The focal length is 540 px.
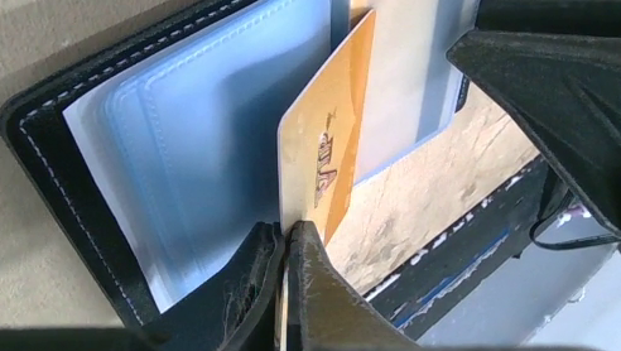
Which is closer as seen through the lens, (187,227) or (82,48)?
(82,48)

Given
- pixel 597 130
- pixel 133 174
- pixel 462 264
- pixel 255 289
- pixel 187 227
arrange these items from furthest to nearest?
pixel 462 264 → pixel 597 130 → pixel 187 227 → pixel 133 174 → pixel 255 289

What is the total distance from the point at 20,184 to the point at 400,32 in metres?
0.108

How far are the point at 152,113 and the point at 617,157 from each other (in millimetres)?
139

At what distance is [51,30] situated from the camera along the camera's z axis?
0.103 metres

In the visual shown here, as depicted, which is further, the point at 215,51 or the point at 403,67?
the point at 403,67

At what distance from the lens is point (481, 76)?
17.2 cm

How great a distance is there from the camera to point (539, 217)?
0.411 m

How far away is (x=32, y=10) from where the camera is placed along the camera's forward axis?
0.322ft

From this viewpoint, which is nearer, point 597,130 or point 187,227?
point 187,227

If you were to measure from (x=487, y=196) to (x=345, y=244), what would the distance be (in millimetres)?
135

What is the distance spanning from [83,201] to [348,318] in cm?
6.7

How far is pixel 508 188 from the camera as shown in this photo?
0.348 meters

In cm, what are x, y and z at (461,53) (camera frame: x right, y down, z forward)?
(4.8, -3.9, 17.0)

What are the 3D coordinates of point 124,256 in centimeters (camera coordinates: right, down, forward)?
(-4.5, 2.0, 13.3)

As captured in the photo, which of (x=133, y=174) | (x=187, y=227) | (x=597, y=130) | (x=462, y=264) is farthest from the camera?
(x=462, y=264)

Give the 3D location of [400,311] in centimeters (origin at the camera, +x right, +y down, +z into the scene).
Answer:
(5.6, 8.4, 34.4)

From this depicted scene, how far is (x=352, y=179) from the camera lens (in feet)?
0.590

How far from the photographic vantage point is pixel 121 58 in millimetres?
108

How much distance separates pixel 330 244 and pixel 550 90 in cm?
11.4

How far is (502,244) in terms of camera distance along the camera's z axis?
15.79 inches

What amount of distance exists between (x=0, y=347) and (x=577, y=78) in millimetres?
159

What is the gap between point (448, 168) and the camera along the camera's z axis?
0.895 ft
